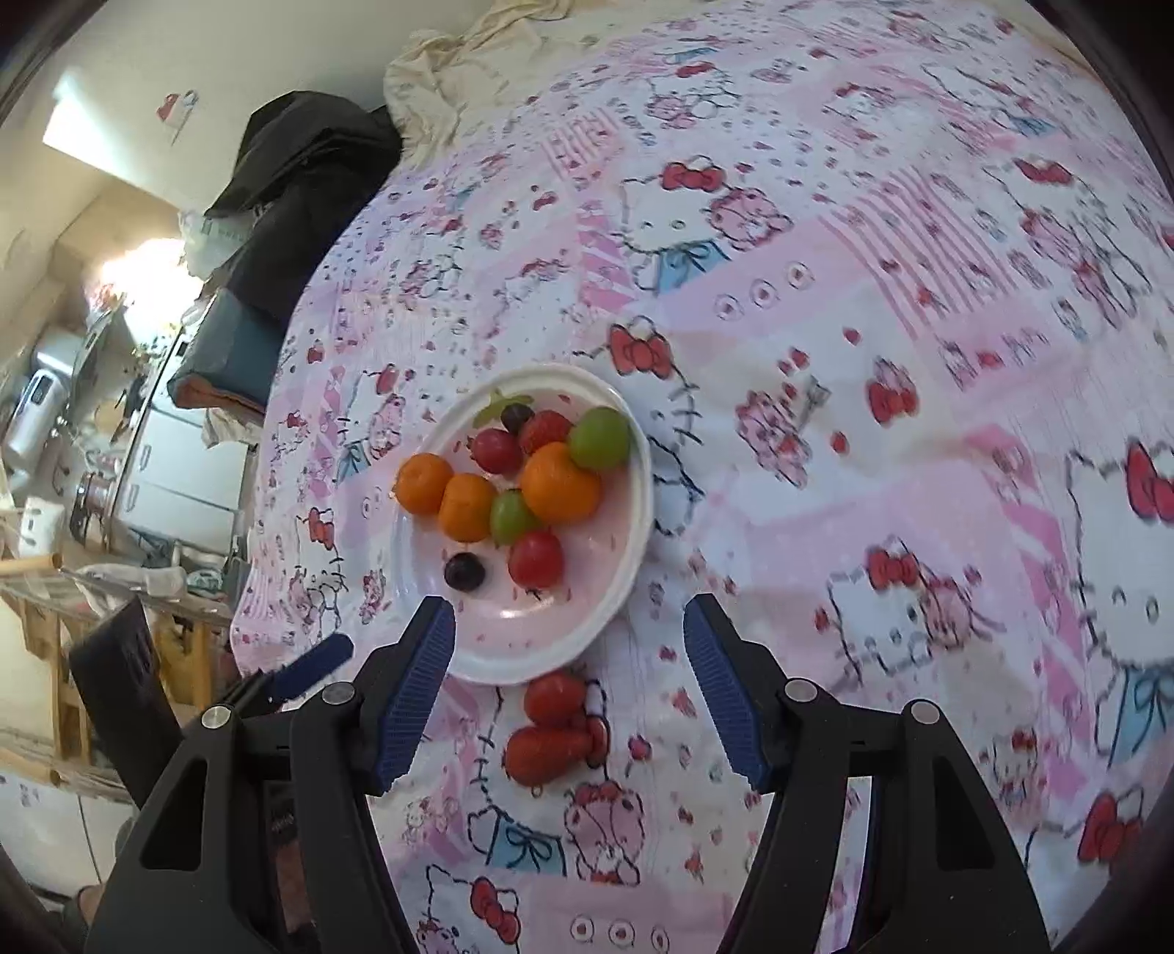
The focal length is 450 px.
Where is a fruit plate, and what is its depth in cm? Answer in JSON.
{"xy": [515, 634], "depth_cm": 25.4}
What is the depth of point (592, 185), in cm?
33.0
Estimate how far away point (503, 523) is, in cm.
25.9
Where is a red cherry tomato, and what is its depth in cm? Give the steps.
Pixel: (536, 558)
Endpoints: (536, 530), (536, 588)
Size in pixels = 588 - 530 = 58 px
Real size ≈ 3.2 cm
Depth = focal length * real size / size in pixels = 450 * 3.2 / 58 = 24.8 cm
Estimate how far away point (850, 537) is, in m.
0.162
